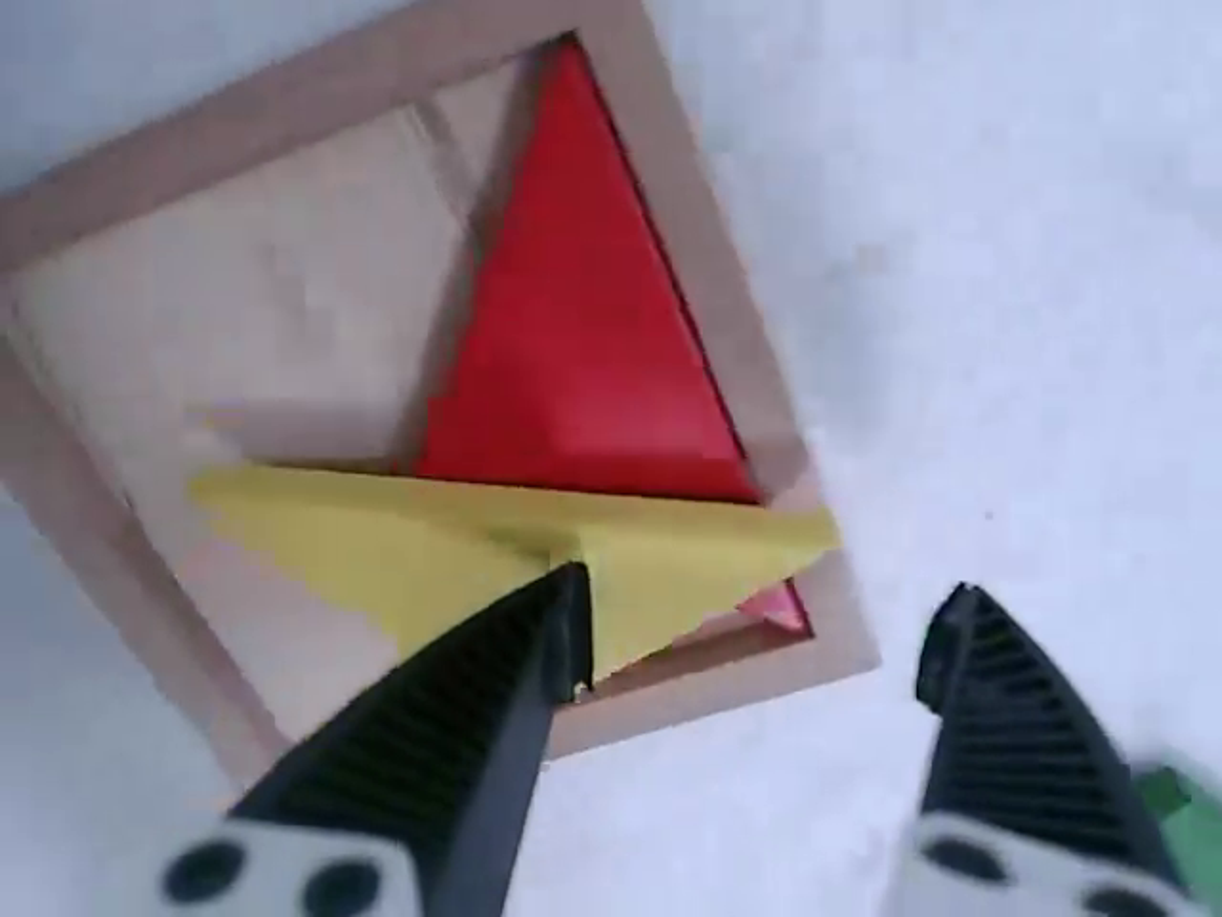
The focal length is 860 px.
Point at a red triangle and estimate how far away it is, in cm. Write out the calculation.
Location: (579, 386)
Edges: (584, 489), (614, 137)
Size in pixels = √((614 - 584)² + (489 - 137)²) = 353 px
Real size ≈ 5.6 cm
Distance from the camera = focal length · real size / size in pixels = 860 · 5.6 / 353 = 13.6 cm
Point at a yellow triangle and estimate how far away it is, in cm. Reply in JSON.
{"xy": [409, 553], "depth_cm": 14.8}
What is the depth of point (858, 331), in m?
0.134
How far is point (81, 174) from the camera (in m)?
0.120
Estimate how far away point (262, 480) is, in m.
0.145
